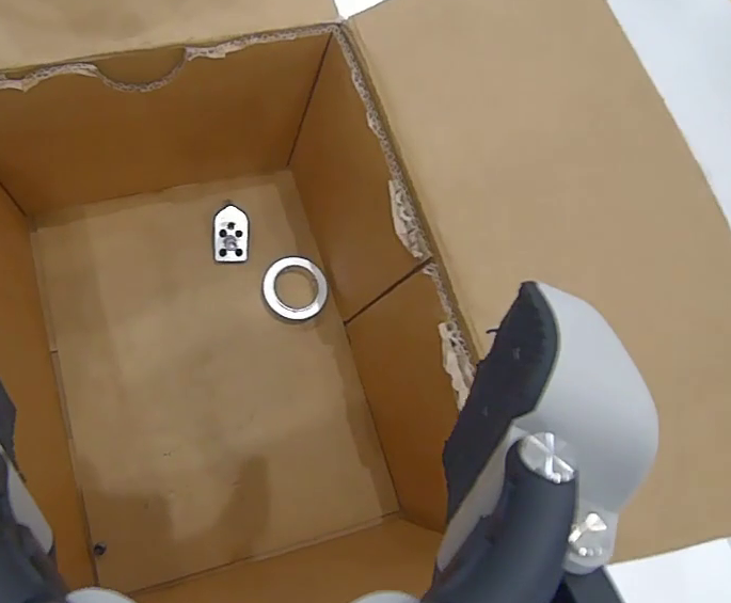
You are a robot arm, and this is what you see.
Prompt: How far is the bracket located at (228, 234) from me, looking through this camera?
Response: That's 37.7 cm.

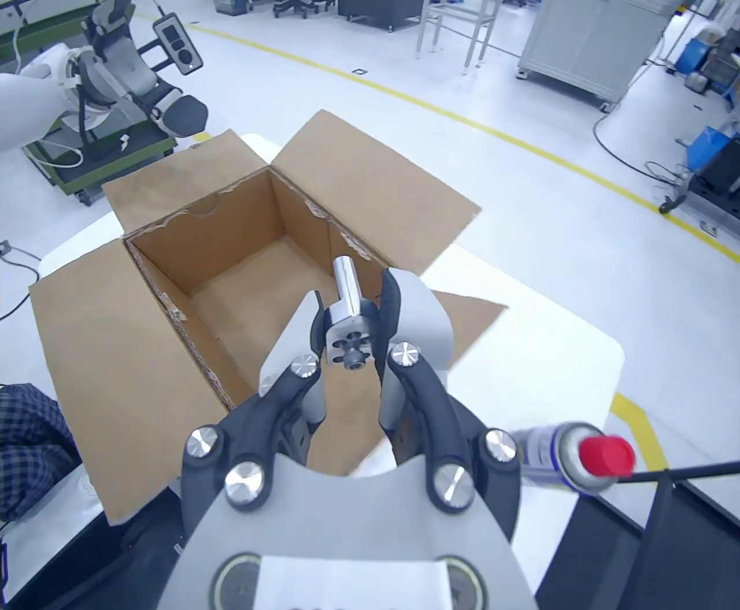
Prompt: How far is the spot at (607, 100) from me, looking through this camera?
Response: That's 236.4 cm.

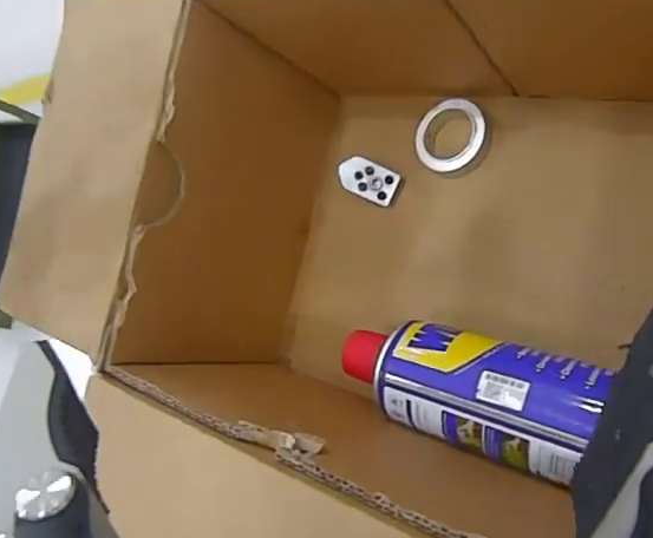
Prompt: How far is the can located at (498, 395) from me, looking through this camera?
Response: That's 27.4 cm.

